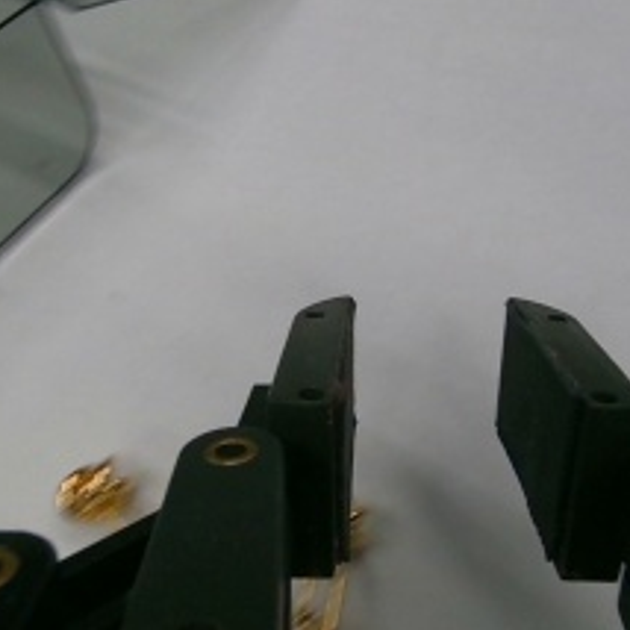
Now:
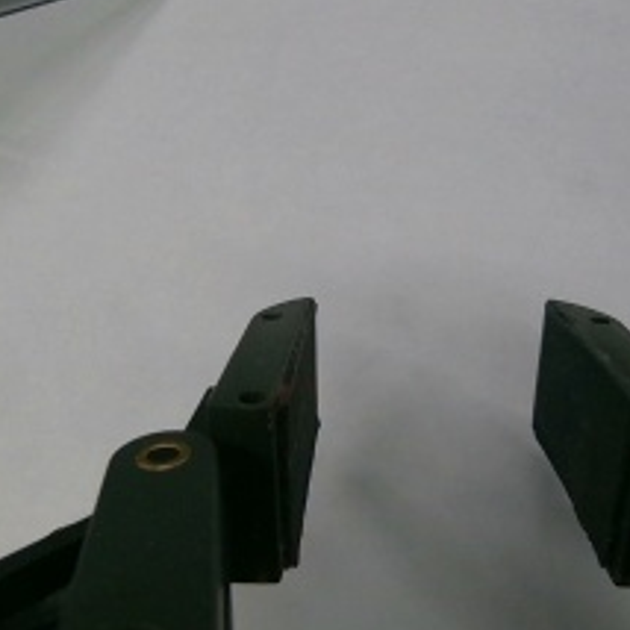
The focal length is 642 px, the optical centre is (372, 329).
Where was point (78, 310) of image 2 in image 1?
[273, 287]
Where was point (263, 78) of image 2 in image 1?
[432, 76]
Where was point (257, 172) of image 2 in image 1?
[437, 171]
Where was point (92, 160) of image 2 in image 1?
[267, 137]
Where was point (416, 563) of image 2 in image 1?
hidden
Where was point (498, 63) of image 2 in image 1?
out of view
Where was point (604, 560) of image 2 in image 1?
on the gripper
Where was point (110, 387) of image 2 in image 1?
hidden
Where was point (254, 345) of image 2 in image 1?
on the gripper
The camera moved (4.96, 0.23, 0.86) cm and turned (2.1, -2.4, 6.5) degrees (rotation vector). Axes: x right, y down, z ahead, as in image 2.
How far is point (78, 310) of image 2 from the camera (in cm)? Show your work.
Match in image 1: (273, 287)
Lens distortion: small
With the camera's turn undone = (273, 287) rotated by (-2.1, 2.4, -6.5) degrees = (298, 321)
Parallax in x = 298 − 78 = 220 px
Pixels from centre = 298 − 372 = -74 px
Depth = (focal length × move right − pixels from centre × move ahead) / parallax = (642 × 4.96 − (-74) × 0.86) / 220 = (3184.32 − (-63.64)) / 220 = 3247.96 / 220 = 14.8 cm
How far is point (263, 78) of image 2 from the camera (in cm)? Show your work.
Match in image 1: (432, 76)
Lens distortion: small
With the camera's turn undone = (432, 76) rotated by (-2.1, 2.4, -6.5) degrees = (431, 95)
Parallax in x = 431 − 263 = 168 px
Pixels from centre = 431 − 372 = 59 px
Depth = (focal length × move right − pixels from centre × move ahead) / parallax = (642 × 4.96 − 59 × 0.86) / 168 = (3184.32 − 50.74) / 168 = 3133.58 / 168 = 18.7 cm
